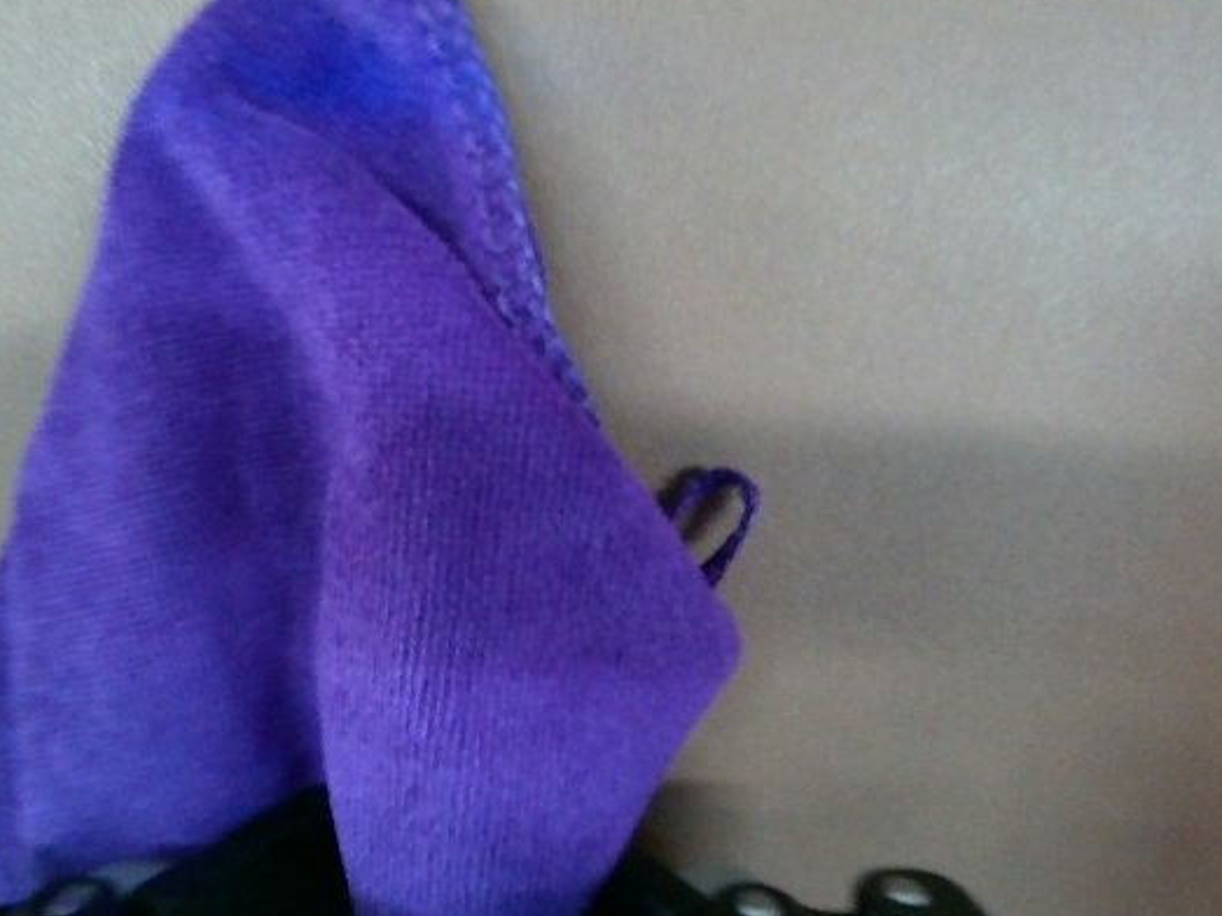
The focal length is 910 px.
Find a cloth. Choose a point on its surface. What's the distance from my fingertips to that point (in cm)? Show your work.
Where the fingertips would meet: pixel (448, 802), depth ~ 16.4 cm
Cloth: pixel (332, 538), depth ~ 10.3 cm
Ahead = object depth - fingertip depth = 10.3 - 16.4 = -6.1 cm
Right of the fingertips ~ -0.9 cm
Down from the fingertips ~ -5.2 cm
Straight-line distance = sqrt(ahead**2 + right**2 + down**2) = sqrt((-6.1)**2 + (-0.9)**2 + (-5.2)**2) = 8.1 cm
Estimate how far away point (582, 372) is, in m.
0.130
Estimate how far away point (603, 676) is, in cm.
10.4
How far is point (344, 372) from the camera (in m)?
0.103
